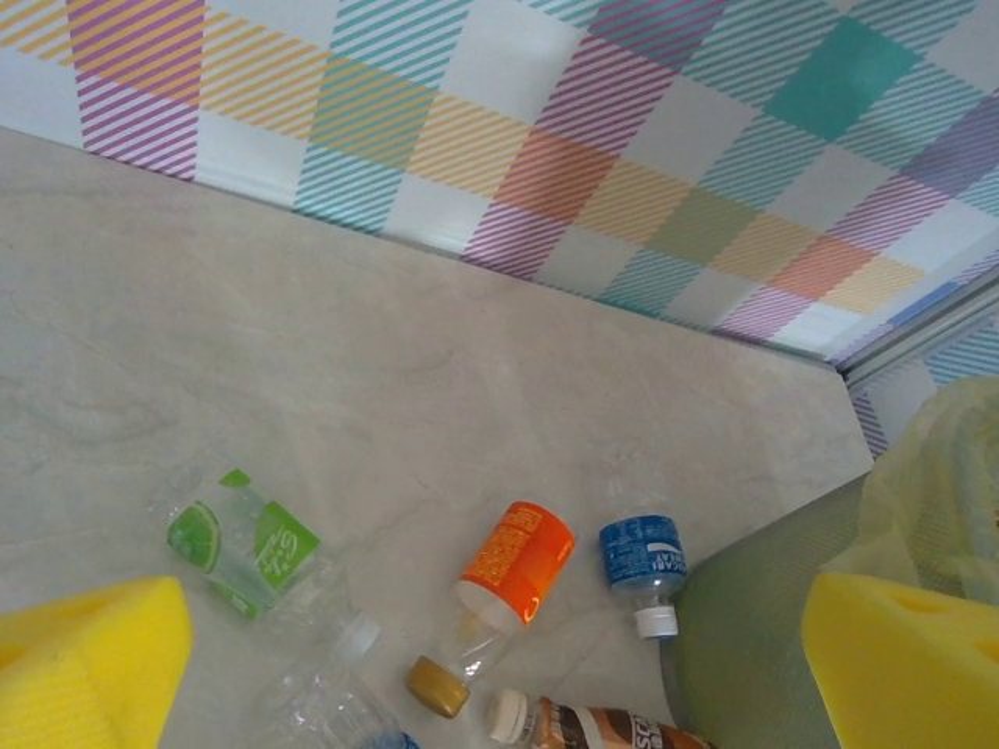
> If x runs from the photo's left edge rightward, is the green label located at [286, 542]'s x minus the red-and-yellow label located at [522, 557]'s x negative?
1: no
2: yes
2
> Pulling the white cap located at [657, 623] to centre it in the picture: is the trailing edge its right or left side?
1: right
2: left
1
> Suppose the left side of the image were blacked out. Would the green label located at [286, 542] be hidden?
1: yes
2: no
1
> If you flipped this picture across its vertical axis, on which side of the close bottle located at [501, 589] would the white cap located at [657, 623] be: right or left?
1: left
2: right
1
